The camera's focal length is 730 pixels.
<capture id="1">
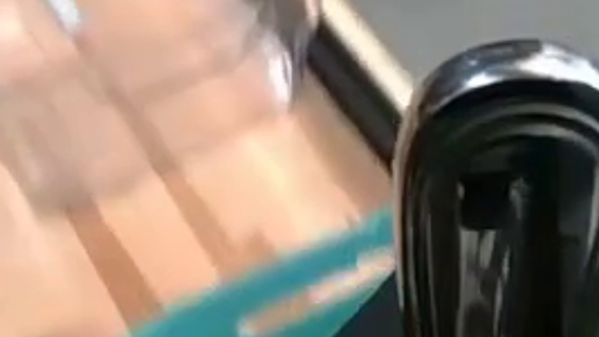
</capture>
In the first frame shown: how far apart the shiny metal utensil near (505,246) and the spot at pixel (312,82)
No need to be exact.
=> ~333 mm.
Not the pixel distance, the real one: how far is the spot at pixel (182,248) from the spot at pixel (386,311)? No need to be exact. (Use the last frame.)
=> ~267 mm.
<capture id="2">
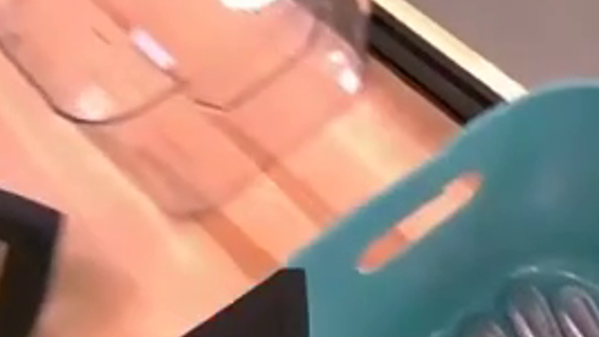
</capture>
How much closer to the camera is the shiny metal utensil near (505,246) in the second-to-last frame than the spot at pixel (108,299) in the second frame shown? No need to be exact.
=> 320 mm.
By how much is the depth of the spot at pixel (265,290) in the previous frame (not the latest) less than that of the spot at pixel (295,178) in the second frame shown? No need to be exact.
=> 185 mm.
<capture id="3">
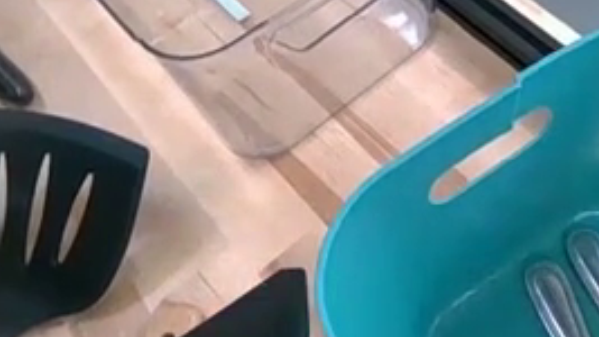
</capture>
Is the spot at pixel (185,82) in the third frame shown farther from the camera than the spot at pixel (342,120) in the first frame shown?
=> Yes.
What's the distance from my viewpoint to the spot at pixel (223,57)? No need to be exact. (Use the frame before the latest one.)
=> ~458 mm.
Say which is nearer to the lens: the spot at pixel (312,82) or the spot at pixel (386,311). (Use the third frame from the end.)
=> The spot at pixel (386,311).
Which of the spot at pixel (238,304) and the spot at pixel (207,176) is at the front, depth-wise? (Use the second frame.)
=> The spot at pixel (238,304).
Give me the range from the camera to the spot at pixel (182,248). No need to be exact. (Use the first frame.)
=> ~345 mm.
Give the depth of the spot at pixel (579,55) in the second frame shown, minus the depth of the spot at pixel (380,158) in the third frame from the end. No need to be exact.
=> 1088 mm.
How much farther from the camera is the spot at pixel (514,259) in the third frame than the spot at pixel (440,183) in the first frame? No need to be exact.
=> 279 mm.
